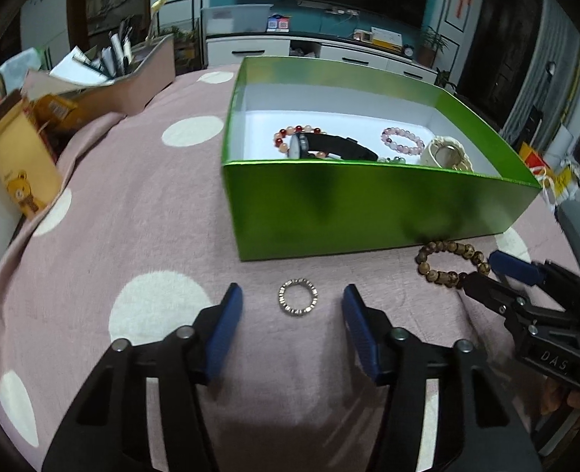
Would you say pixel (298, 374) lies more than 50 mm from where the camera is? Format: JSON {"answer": true}
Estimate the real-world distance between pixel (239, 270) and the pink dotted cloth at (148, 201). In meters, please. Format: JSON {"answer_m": 0.100}
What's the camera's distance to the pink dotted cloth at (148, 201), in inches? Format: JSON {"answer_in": 6.3}
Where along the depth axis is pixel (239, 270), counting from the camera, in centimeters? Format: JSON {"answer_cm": 13.7}
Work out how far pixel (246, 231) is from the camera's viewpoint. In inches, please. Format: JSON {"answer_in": 4.5}
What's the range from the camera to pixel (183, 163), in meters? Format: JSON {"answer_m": 0.190}
